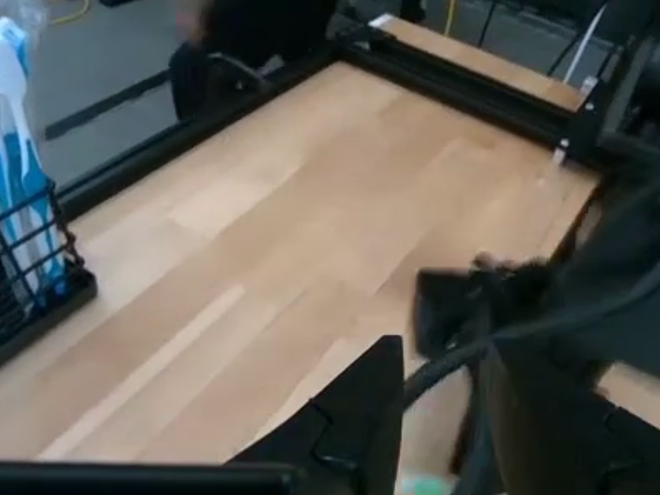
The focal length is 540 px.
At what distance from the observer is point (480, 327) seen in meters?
0.238

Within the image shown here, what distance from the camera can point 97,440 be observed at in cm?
33.8

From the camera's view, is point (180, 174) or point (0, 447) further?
point (180, 174)

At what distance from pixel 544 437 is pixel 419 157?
1.704 feet

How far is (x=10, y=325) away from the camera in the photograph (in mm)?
376

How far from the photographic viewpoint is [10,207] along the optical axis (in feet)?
1.103

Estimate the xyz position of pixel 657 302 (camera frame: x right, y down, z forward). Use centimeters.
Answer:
(11.1, 1.9, 17.1)

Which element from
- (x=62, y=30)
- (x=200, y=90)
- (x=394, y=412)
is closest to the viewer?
(x=394, y=412)

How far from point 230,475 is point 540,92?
74.4cm

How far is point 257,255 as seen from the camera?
454 millimetres

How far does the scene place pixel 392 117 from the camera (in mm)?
623

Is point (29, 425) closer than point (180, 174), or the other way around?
point (29, 425)

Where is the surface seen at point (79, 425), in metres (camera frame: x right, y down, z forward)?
(-0.152, 0.109, 0.344)

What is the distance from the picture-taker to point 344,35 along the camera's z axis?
2.363ft

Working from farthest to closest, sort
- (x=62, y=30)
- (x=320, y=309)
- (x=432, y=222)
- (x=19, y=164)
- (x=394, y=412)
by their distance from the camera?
(x=62, y=30), (x=432, y=222), (x=320, y=309), (x=19, y=164), (x=394, y=412)

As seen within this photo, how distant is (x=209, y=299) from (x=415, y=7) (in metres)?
2.243

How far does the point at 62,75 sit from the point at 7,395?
85.58 inches

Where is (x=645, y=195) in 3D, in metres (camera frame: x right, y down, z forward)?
(0.107, -0.018, 0.172)

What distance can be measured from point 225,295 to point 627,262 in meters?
0.308

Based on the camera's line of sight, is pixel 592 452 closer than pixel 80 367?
Yes

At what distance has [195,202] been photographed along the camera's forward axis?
1.624 feet

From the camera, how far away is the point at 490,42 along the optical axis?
2.830m

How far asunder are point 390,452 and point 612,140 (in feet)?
0.619
